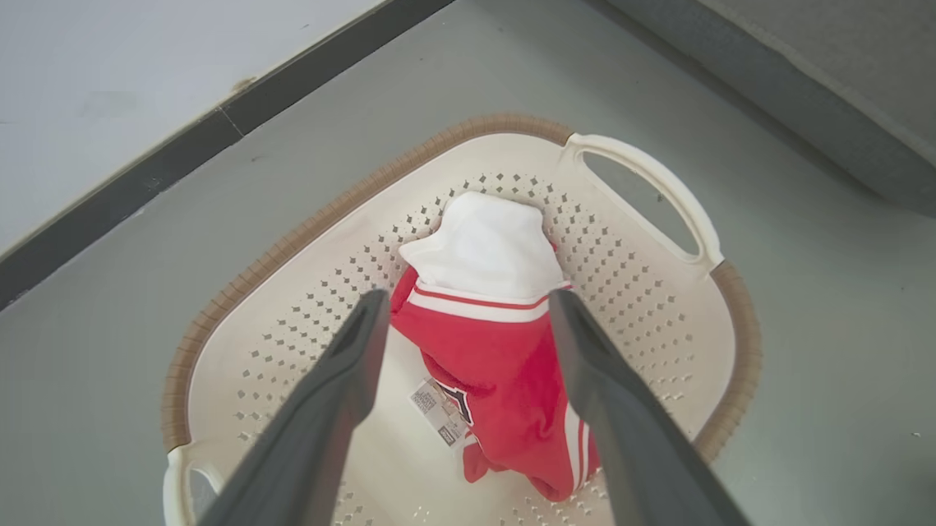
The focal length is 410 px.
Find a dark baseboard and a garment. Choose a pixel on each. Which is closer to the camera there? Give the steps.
Dark baseboard: pixel (304, 73), depth ≈ 44.9 cm
Garment: pixel (468, 302), depth ≈ 27.0 cm
Comparison: 27.0 < 44.9
Closer: garment
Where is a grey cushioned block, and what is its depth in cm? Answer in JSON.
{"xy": [900, 170], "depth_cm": 31.9}
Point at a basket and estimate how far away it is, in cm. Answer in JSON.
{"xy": [662, 293], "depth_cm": 26.2}
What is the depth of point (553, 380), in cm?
28.2
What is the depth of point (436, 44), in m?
0.50
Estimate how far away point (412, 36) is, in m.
0.51
